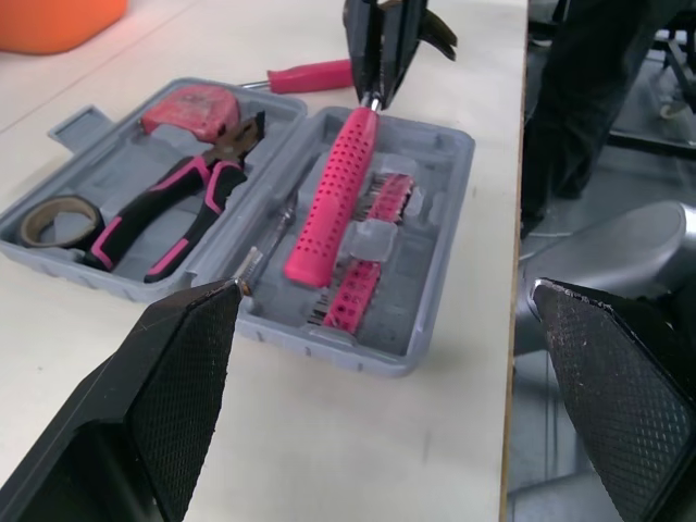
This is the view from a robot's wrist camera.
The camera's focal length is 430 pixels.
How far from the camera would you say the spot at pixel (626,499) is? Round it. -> ~7 centimetres.
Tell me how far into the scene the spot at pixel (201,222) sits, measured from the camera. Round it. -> ~24 centimetres.
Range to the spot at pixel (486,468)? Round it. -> ~18 centimetres.
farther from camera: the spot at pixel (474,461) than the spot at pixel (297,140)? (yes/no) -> No.
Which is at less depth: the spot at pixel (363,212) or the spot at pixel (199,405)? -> The spot at pixel (199,405).
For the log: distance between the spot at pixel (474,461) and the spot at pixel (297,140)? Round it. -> ~22 centimetres.
